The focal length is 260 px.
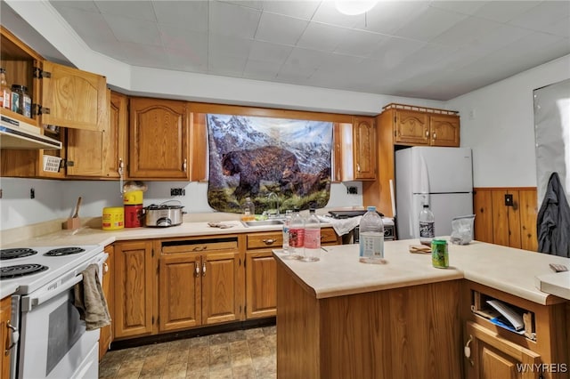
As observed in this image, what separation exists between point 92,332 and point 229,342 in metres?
1.03

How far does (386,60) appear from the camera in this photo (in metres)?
2.38

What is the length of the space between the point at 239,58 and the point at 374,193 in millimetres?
2232

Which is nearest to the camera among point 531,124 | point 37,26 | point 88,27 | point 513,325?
point 513,325

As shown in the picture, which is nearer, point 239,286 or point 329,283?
point 329,283

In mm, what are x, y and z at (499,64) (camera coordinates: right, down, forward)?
(2049, -1197, 2453)

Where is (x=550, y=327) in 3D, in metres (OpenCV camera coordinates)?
(0.90, 0.47, 0.87)

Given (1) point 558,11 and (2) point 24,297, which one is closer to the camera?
(2) point 24,297

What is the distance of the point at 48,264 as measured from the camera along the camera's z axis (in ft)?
4.33

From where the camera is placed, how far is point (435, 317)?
1.10 m

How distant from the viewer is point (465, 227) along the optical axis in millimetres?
1646

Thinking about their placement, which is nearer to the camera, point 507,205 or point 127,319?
point 127,319

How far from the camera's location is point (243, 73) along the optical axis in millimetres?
2611

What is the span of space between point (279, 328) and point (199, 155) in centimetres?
202

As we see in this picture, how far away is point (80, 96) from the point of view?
1.87 meters

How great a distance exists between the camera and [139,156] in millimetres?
2473

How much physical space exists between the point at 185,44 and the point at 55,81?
939 millimetres

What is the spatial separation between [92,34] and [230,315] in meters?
2.51

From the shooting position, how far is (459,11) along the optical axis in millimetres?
1727

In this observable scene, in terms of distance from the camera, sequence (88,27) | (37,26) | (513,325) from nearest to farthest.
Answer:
(513,325) < (37,26) < (88,27)

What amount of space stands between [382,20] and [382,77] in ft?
3.27

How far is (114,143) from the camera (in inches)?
91.8

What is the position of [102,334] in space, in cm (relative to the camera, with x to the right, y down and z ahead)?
(-132, 106, 186)
